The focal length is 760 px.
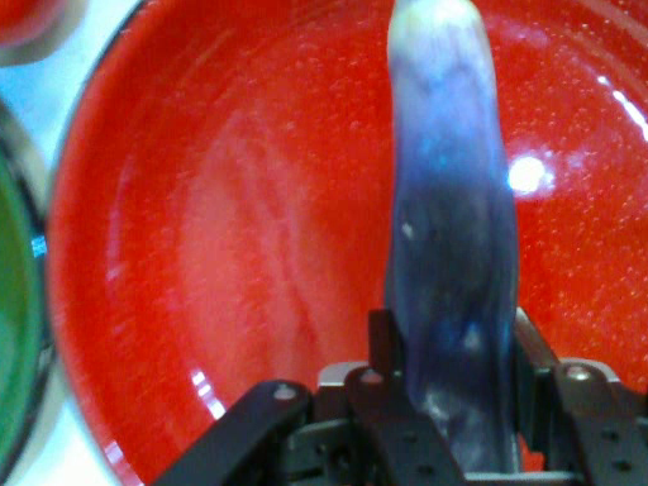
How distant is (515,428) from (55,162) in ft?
0.530

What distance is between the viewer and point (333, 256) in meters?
0.270

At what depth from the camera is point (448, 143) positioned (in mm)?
160

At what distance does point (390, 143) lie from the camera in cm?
26.2

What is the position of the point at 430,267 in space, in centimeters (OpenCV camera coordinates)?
(2.3, 0.5, 16.3)

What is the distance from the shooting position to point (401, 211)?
16.8 centimetres

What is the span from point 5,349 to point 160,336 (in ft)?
0.221

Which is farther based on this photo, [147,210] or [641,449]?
[147,210]

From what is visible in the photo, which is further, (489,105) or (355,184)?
(355,184)

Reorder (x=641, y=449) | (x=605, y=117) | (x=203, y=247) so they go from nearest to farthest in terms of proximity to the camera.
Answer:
(x=641, y=449)
(x=605, y=117)
(x=203, y=247)

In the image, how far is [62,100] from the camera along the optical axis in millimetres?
284

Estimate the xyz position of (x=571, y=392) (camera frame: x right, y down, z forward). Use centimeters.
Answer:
(4.0, 2.4, 12.7)

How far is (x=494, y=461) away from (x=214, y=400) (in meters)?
0.141

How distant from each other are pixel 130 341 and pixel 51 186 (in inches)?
2.47

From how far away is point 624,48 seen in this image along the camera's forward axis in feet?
0.799

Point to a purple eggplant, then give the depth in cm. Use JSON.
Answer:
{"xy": [449, 246], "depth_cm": 16.2}

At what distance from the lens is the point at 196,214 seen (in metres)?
0.276

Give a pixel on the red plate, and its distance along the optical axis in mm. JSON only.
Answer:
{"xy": [220, 246], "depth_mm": 277}

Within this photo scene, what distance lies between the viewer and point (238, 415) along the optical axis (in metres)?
0.128
